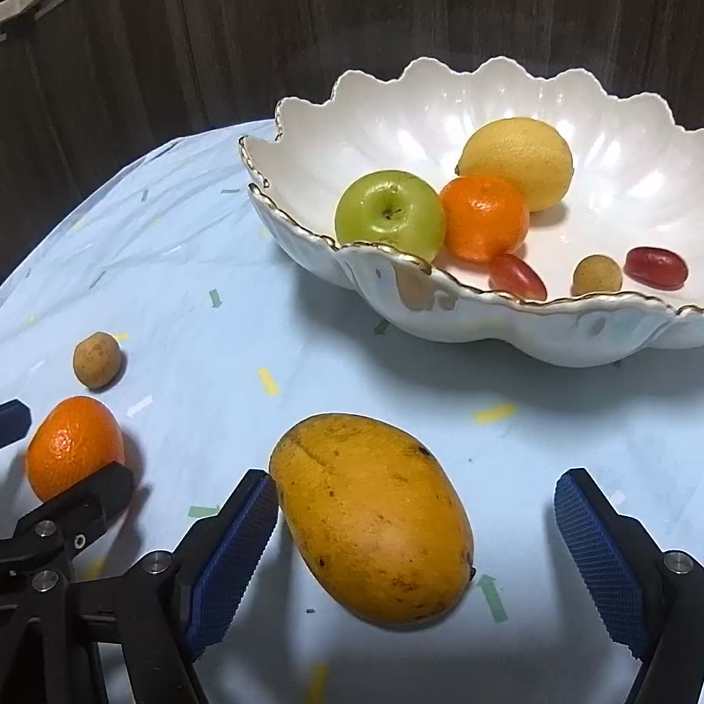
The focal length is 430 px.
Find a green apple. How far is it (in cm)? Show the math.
Position in the image: (391, 215)
Edges: (339, 200), (445, 224)
Apparent span = sqrt((445 - 339)^2 + (224 - 200)^2) = 109 px
Real span ≈ 4.6 cm
Distance from the camera = focal length * real span / apparent span = 430 * 4.6 / 109 = 18.1 cm
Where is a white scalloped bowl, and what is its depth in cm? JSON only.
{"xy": [548, 323], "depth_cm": 11.3}
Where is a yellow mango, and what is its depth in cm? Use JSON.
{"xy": [374, 519], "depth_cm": 10.3}
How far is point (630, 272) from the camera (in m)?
0.196
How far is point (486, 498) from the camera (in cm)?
13.7
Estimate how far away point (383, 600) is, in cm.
9.5
